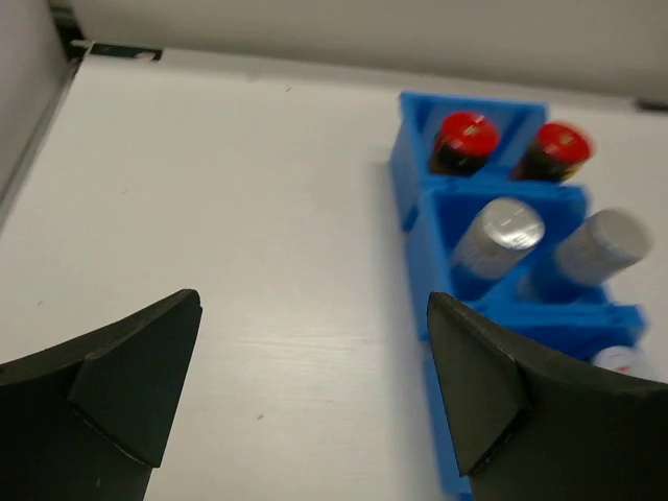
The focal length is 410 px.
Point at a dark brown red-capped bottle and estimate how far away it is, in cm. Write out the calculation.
Location: (467, 140)
Opposite edges: (459, 174), (473, 112)
Apparent size = sqrt((473 - 459)**2 + (174 - 112)**2) = 64 px
True size ~ 7.5 cm
Depth = focal length * true size / apparent size = 410 * 7.5 / 64 = 48.0 cm
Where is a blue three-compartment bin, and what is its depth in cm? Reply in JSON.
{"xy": [436, 206], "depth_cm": 45.9}
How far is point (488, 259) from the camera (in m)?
0.388
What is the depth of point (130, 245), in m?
0.484
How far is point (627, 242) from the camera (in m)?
0.386
